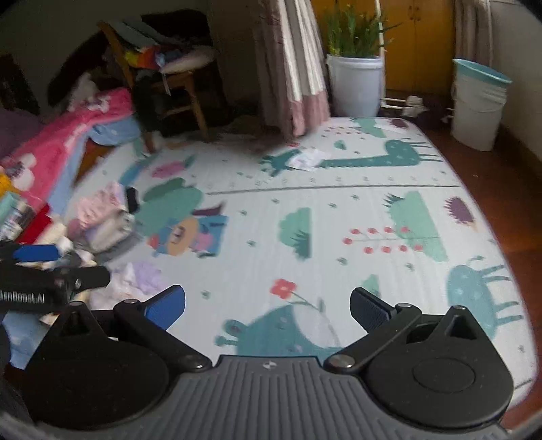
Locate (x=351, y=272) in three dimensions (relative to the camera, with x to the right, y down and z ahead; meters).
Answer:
(0.213, 0.108, 0.599)

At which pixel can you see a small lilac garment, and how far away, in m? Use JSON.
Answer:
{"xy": [139, 278], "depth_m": 0.608}

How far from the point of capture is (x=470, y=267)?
20.59 inches

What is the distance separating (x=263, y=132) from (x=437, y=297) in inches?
42.44

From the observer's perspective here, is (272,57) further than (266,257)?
Yes

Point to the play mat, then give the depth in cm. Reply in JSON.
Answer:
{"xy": [339, 217], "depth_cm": 74.2}

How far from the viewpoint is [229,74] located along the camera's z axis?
1360 millimetres

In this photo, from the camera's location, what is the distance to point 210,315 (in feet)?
1.886

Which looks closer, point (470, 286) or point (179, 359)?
point (179, 359)

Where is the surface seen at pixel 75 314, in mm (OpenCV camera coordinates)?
(-68, 31, 68)

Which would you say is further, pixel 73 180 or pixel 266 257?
pixel 73 180

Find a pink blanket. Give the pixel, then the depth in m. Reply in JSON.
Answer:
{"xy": [68, 135], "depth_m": 0.749}

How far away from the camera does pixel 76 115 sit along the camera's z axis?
0.821m

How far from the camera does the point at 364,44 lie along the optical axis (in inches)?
42.69

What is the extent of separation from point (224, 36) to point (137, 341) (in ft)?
5.412

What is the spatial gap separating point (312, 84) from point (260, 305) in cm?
88.4

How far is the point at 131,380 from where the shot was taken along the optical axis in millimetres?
44

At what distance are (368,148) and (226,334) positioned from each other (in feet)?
3.039

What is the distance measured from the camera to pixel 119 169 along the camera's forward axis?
3.732ft

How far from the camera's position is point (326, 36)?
112.1 centimetres
